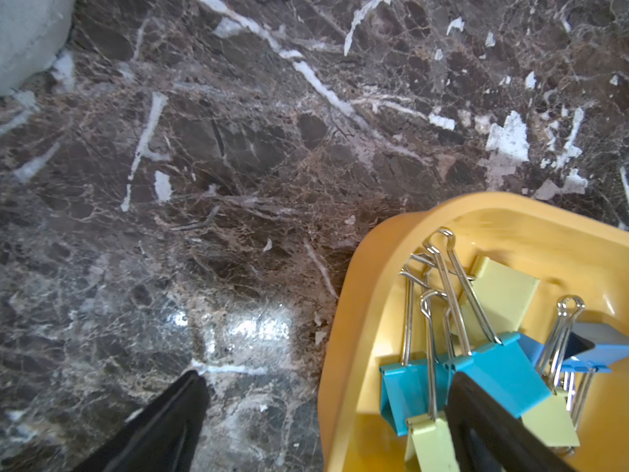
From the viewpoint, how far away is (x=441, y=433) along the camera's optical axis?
13.5 cm

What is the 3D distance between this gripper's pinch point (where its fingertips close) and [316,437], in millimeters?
96

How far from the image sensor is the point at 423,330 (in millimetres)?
163

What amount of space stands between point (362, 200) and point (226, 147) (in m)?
0.077

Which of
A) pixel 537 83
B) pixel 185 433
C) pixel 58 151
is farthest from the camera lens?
pixel 537 83

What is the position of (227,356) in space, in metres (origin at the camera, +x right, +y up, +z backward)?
(-0.048, -0.062, -0.148)

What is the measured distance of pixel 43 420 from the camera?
0.447ft

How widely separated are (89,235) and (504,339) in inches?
8.54

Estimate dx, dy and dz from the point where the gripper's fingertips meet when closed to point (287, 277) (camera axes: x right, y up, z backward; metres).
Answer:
(-0.020, 0.028, -0.054)

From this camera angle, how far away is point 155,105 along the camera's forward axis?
0.422ft

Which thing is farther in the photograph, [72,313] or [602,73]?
[602,73]

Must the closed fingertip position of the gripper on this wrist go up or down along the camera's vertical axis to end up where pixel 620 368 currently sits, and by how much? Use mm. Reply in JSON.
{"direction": "down", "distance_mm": 42}

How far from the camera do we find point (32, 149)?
0.402 ft

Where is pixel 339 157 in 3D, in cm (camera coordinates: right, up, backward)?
(1.4, 4.1, -14.6)

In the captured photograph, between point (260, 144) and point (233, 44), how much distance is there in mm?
46

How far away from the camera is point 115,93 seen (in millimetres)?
125

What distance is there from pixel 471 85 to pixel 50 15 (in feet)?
0.674

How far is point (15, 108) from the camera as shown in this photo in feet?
0.393

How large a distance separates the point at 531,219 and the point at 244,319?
0.461ft

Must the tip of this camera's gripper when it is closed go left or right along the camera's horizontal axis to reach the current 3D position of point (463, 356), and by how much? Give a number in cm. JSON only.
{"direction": "right", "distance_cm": 7.3}

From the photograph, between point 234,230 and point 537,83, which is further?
point 537,83

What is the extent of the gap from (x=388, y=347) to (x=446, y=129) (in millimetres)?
129

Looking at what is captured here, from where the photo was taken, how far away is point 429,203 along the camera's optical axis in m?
0.159

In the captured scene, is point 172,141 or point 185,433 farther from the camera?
point 172,141

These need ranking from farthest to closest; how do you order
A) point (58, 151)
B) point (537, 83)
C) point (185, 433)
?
point (537, 83) → point (58, 151) → point (185, 433)

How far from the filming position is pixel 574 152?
0.174m

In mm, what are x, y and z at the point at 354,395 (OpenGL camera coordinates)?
(14, -51, -90)
